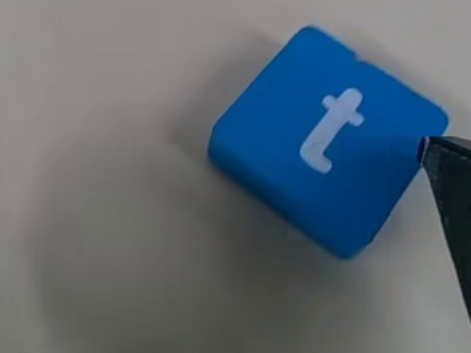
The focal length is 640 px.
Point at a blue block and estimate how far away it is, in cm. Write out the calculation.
Position in the image: (322, 135)
Edges: (248, 88), (404, 192)
Size in pixels = √((404 - 248)² + (192 - 88)²) = 187 px
Physical size ≈ 3.3 cm
Distance from the camera = focal length · physical size / size in pixels = 640 · 3.3 / 187 = 11.3 cm
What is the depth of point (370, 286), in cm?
11.4
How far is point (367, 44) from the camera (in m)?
0.14
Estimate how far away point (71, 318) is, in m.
0.11
